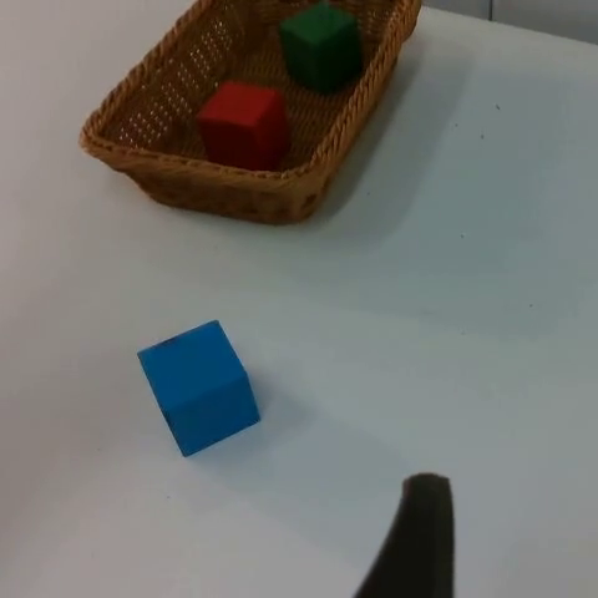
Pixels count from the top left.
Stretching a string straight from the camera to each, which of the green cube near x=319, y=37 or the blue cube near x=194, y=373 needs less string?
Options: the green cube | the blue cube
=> the blue cube
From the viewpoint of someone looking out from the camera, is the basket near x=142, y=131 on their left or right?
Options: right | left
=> left
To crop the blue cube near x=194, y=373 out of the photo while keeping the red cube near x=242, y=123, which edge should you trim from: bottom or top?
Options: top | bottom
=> bottom
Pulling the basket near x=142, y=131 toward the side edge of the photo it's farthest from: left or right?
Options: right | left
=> right
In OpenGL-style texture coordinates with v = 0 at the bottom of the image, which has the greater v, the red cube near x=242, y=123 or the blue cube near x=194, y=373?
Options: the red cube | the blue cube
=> the red cube
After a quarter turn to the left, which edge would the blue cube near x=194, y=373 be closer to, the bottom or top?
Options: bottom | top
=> bottom
